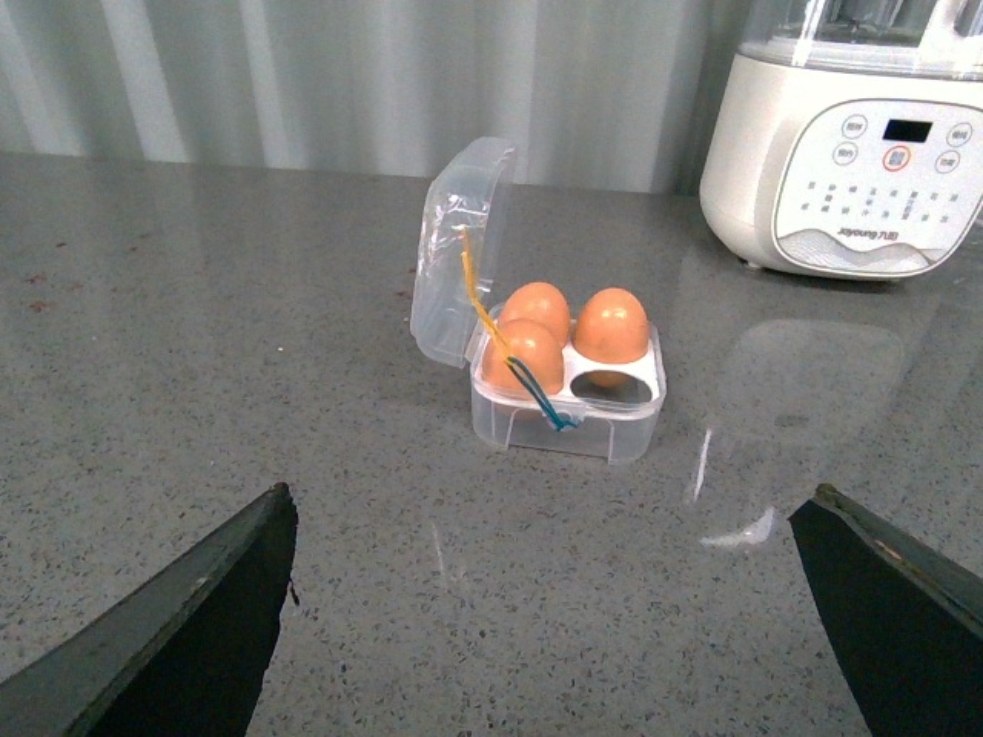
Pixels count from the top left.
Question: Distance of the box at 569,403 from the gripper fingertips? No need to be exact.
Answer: 19 cm.

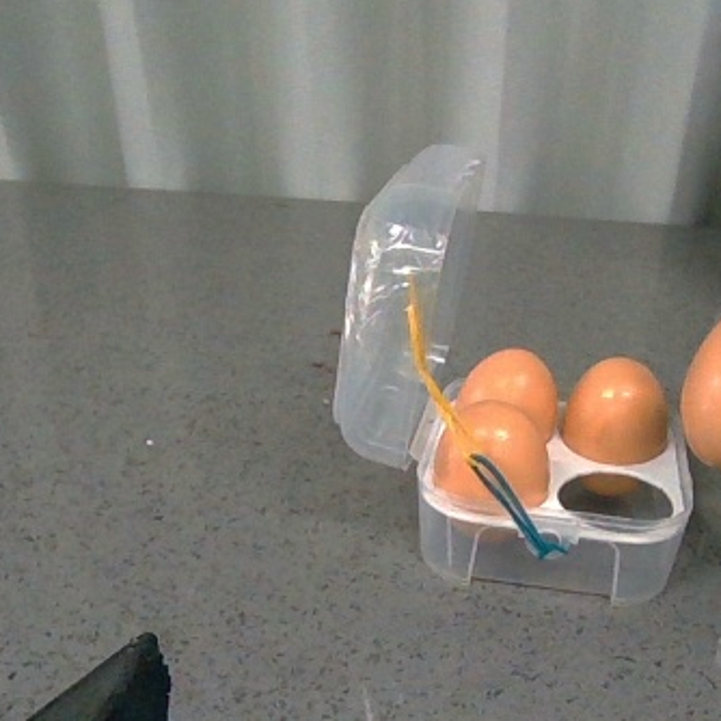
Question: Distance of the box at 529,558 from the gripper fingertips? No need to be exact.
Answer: 20 cm.

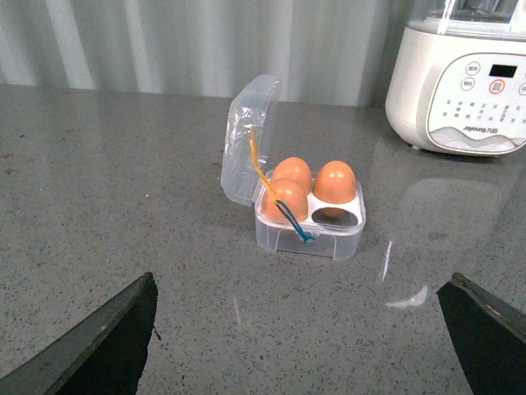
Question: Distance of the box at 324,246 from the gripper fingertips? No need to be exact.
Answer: 21 cm.

